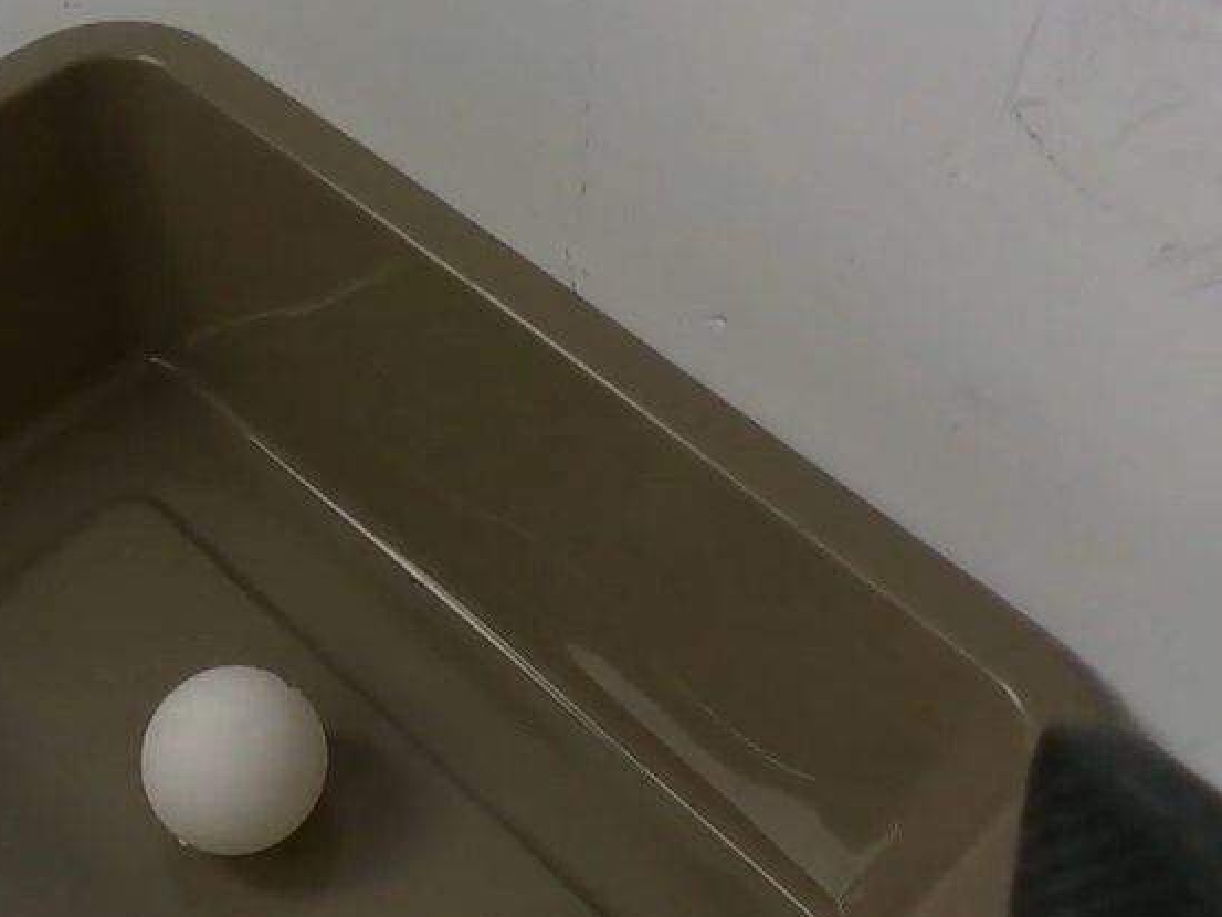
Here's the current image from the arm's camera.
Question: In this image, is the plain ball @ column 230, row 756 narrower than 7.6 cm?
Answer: Yes

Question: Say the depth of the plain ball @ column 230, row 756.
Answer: 42 cm

